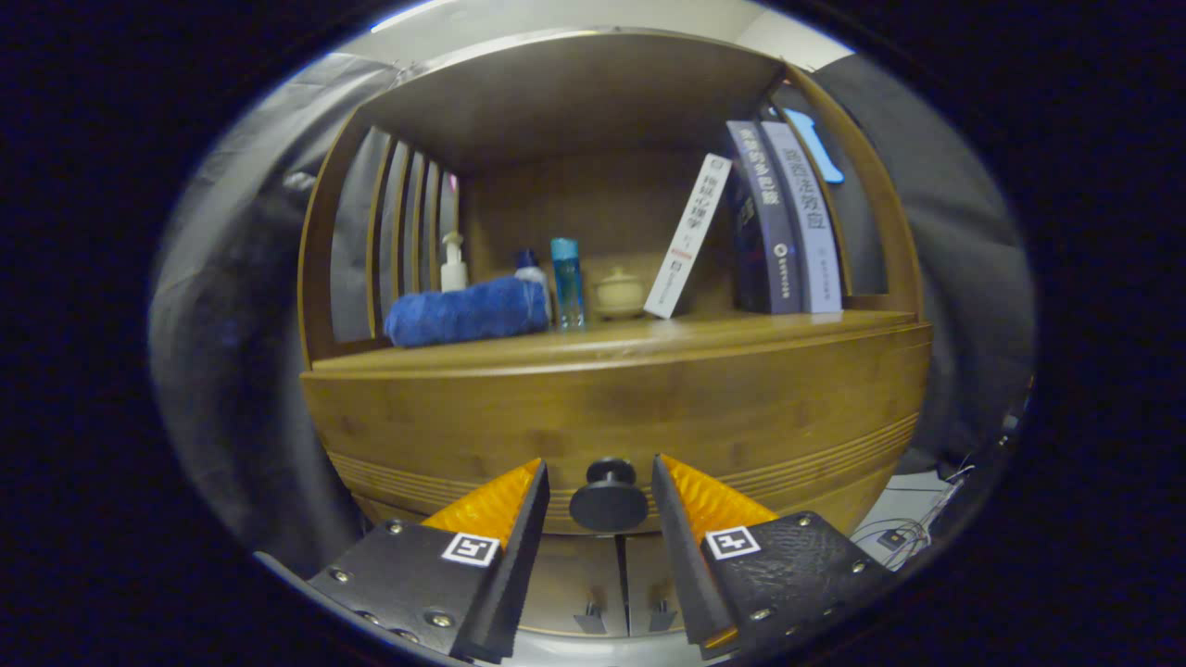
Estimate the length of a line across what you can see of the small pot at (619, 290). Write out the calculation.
Physical size ≈ 6.5 cm
Edges: (596, 295), (642, 289)
Size in pixels = √((642 - 596)² + (295 - 289)²) = 46 px
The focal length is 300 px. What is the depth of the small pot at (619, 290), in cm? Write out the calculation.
Distance = focal length · physical size / size in pixels = 300 · 6.5 / 46 = 42.4 cm
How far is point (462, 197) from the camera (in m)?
0.493
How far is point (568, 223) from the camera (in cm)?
50.8
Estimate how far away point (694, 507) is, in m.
0.093
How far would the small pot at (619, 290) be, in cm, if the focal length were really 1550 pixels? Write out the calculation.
Distance = focal length · physical size / size in pixels = 1550 · 6.5 / 46 = 219.0 cm
